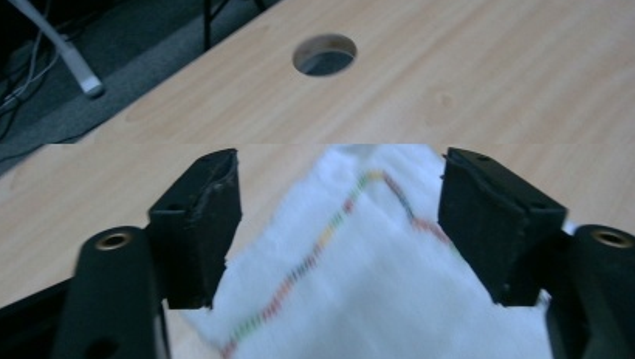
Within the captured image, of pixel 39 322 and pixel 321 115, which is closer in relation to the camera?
pixel 39 322

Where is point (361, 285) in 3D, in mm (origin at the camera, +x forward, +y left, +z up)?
(166, -22, -53)

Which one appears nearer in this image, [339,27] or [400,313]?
[400,313]

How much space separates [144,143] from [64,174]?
0.060 metres

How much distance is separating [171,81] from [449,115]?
0.214 m

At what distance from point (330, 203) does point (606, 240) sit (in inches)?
5.29

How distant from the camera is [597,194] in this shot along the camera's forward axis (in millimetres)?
172

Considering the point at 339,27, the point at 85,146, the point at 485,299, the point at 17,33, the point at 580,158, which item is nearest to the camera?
the point at 485,299

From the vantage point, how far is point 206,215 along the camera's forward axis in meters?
0.081

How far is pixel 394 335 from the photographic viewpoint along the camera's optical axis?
15.2cm

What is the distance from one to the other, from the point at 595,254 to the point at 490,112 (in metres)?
0.164

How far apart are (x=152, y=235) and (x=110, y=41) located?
6.060ft

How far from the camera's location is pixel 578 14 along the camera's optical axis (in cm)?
24.1

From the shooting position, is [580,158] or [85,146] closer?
[580,158]

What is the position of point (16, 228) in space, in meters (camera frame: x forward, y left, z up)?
(0.217, 0.195, -0.032)

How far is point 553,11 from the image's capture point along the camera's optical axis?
0.247m

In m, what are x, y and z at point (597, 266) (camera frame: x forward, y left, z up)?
(0.061, -0.052, -0.016)

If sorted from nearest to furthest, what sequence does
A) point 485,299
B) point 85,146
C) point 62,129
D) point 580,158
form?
point 485,299 < point 580,158 < point 85,146 < point 62,129

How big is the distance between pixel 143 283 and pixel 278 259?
0.398 ft

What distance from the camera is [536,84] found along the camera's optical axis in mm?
214

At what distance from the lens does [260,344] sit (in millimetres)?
159

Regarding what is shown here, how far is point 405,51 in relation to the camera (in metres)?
0.248

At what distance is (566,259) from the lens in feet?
0.219
